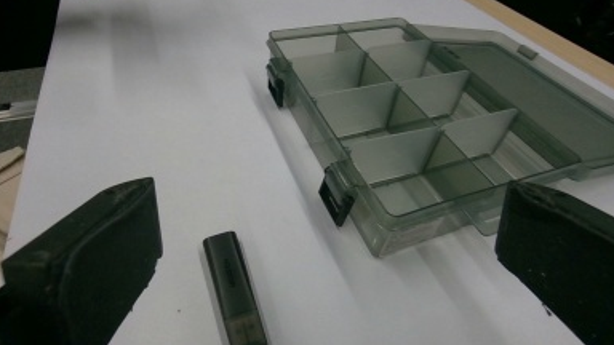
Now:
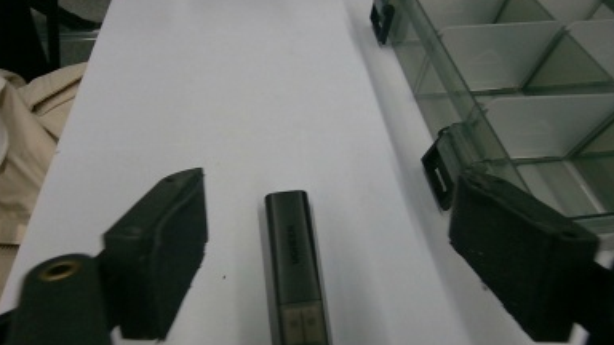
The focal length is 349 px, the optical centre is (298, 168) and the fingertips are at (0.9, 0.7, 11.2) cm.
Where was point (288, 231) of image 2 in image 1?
[224, 263]
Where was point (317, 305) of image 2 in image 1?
[254, 314]
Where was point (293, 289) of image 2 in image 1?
[234, 306]
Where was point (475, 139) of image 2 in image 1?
[346, 172]
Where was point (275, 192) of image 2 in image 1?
[210, 236]
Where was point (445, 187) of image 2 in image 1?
[337, 209]
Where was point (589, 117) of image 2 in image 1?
[421, 144]
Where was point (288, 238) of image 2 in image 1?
[225, 269]
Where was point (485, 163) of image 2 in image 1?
[354, 188]
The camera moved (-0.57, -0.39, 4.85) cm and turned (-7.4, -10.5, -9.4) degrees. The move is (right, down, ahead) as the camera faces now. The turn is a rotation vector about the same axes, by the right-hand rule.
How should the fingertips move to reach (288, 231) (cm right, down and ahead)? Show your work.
Same point in image 1: (224, 263)
Lens distortion: small
With the camera's turn undone = (224, 263) rotated by (7.4, 10.5, 9.4) degrees = (280, 207)
Disparity in y = 207 - 231 = -24 px
Pixels from centre = 207 - 168 = 39 px
Depth = (focal length * move down - pixels from centre * move ahead) / disparity = (349 * (-0.39) - 39 * 4.85) / (-24) = (-136.11 - 189.15) / (-24) = -325.26 / (-24) = 13.6 cm
Right of the camera = (x - centre x) * depth / focal length = (288 - 298) * 13.6 / 349 = -0.4 cm
Down from the camera = (y - centre y) * depth / focal length = (231 - 168) * 13.6 / 349 = 2.5 cm
Offset = (right, down, depth) - fingertips = (-0.4, 2.5, 13.6) - (0.9, 0.7, 11.2) = (-1.3, 1.8, 2.4) cm
Between the fingers? no
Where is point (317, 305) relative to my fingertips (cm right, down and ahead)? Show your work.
Same point in image 1: (254, 314)
Lens distortion: small
With the camera's turn undone = (254, 314) rotated by (7.4, 10.5, 9.4) degrees = (300, 259)
Disparity in y = 259 - 305 = -46 px
Pixels from centre = 259 - 168 = 91 px
Depth = (focal length * move down - pixels from centre * move ahead) / disparity = (349 * (-0.39) - 91 * 4.85) / (-46) = (-136.11 - 441.35) / (-46) = -577.46 / (-46) = 12.6 cm
Right of the camera = (x - centre x) * depth / focal length = (317 - 298) * 12.6 / 349 = 0.7 cm
Down from the camera = (y - centre y) * depth / focal length = (305 - 168) * 12.6 / 349 = 4.9 cm
Offset = (right, down, depth) - fingertips = (0.7, 4.9, 12.6) - (0.9, 0.7, 11.2) = (-0.2, 4.2, 1.4) cm
Between the fingers? no
